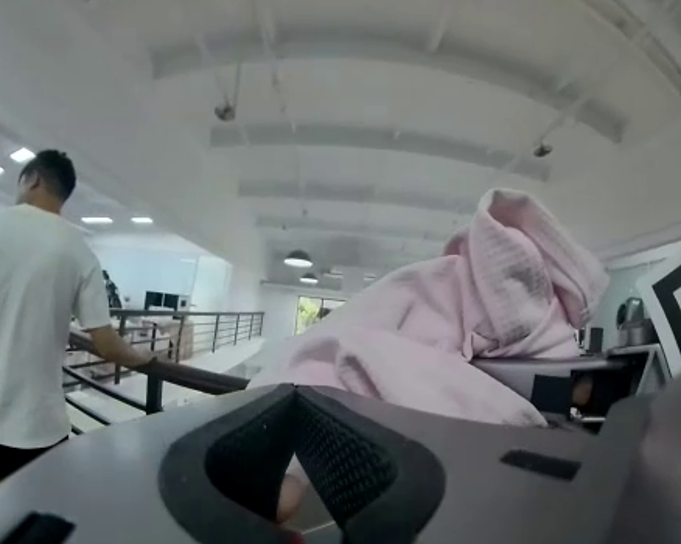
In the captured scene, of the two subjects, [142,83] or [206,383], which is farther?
[142,83]

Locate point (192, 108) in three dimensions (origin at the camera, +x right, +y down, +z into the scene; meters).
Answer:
(-1.761, -2.096, 2.187)

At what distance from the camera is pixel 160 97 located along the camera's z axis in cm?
184.8

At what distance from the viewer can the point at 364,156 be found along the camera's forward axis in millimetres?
3508

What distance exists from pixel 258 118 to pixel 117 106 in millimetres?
1745

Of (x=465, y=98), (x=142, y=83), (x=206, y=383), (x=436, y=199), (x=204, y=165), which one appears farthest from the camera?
(x=436, y=199)

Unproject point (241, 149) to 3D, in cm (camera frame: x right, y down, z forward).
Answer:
(-151.6, -198.4, 326.9)

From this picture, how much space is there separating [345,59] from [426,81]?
90.8 centimetres

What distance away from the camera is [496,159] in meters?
3.198

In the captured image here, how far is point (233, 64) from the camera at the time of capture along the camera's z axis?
168.7cm

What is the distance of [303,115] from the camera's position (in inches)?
106.99

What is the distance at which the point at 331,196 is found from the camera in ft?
14.831

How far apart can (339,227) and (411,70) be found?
12.564 feet

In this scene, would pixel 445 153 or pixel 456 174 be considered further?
pixel 456 174

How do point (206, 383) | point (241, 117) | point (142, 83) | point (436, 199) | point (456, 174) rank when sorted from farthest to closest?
point (436, 199), point (456, 174), point (241, 117), point (142, 83), point (206, 383)

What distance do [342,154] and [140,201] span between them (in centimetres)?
291.3

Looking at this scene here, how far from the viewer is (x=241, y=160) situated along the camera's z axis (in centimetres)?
355.7

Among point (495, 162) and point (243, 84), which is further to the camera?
point (495, 162)

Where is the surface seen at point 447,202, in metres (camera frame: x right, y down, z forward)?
(2.213, -1.396, 4.684)

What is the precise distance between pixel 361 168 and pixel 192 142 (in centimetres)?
273.9

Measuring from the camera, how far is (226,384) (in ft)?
2.504

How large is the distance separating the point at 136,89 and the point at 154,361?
2.788m

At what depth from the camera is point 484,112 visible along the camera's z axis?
7.877 feet
